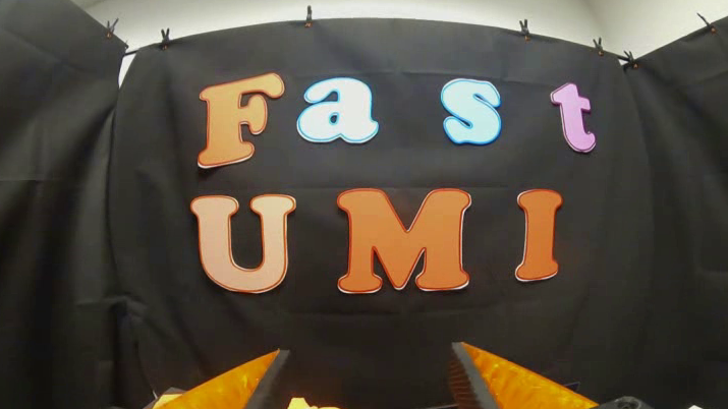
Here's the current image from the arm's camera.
The camera sees pixel column 131, row 98 at a depth of 84 cm.
Pixel column 409, row 360 is at a depth of 87 cm.
The 3D distance between pixel column 115, row 217 and pixel column 279, row 9 comes to 102 cm.
Of the two, pixel column 539, row 216 and pixel column 115, row 217, the one nearest the camera is pixel column 115, row 217.
From where the picture was taken, pixel column 575, row 173 is about 96 cm away.
Taking depth into account, pixel column 539, row 216 and pixel column 131, row 98 are 142 cm apart.
The real-world distance between pixel column 290, row 67 and pixel column 409, row 360 is approximately 111 cm.
